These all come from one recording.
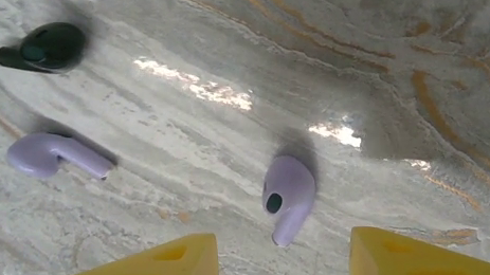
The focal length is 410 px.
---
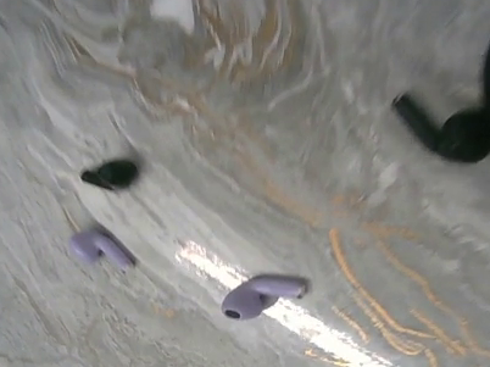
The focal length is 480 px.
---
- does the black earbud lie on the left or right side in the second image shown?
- Left
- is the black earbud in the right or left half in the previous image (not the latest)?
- Left
